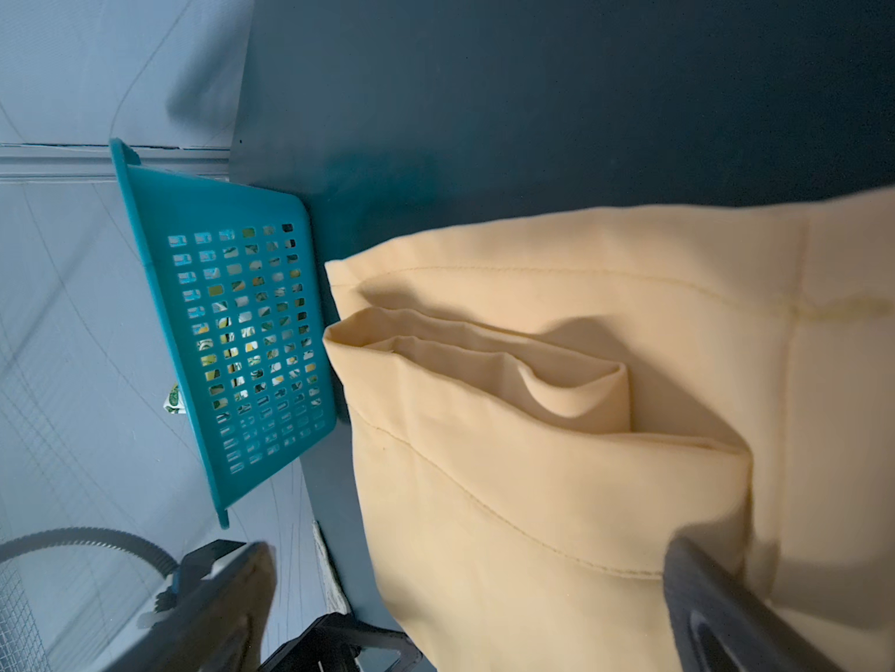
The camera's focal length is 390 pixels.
- Which side of the image has the cloth @ (613, 378) in it, right or left?
- Right.
- When the cloth @ (613, 378) is dragged toward the photo's centre, which side of it trails, left or right?
- Right.
